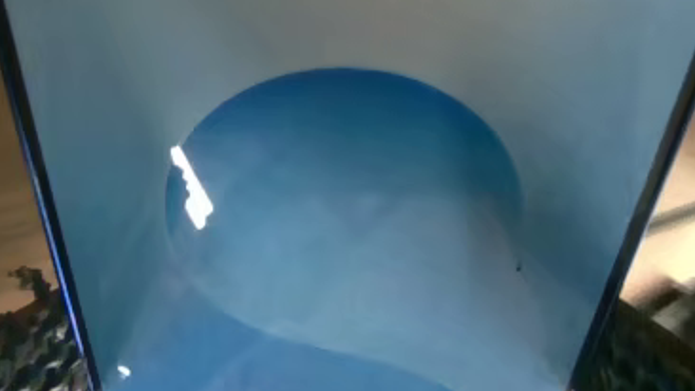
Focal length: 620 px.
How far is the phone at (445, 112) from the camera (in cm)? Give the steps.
Physical size ≈ 8.1 cm
Endpoints: (11, 105), (685, 116)
Size in the image = √((685 − 11)² + (116 − 105)²) = 674 px
Distance from the camera = focal length × physical size / size in the image = 620 × 8.1 / 674 = 7.5 cm
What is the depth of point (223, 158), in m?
0.079
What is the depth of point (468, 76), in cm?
7.3
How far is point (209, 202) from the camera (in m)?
0.081
